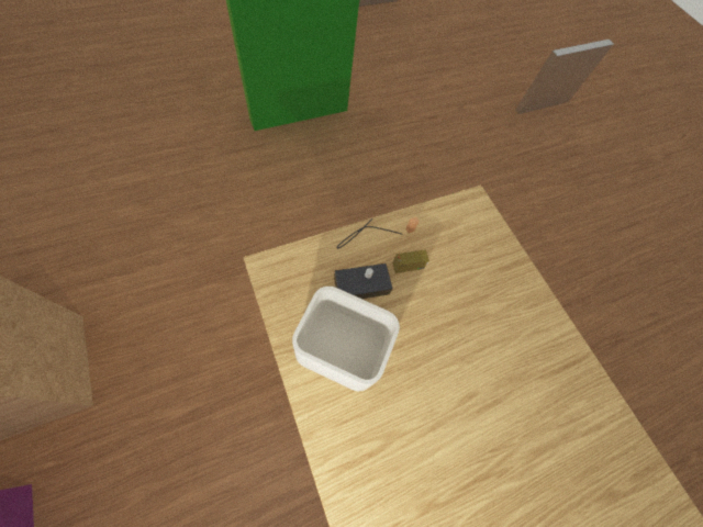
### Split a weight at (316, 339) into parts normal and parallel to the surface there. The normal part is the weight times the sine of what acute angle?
Roughly 90°.

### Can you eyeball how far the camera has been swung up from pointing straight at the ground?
Roughly 26°.

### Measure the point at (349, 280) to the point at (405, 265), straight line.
Roughly 14.9 cm.

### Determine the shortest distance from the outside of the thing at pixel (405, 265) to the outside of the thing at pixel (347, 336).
Roughly 15.4 cm.

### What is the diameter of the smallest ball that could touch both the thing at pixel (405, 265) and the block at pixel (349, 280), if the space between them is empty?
Roughly 2.9 cm.

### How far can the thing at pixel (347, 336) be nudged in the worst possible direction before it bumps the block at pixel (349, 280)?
Roughly 1.6 cm.

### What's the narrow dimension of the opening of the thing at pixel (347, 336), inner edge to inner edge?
Roughly 14.2 cm.

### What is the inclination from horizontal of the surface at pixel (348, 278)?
Roughly 0°.

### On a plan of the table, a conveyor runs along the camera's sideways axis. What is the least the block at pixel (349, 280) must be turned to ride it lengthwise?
Roughly 12°.

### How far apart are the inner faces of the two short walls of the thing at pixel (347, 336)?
Roughly 17.6 cm.

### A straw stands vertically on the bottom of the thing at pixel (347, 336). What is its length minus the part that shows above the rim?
Roughly 12.2 cm.

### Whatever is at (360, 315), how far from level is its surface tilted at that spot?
Roughly 89°.

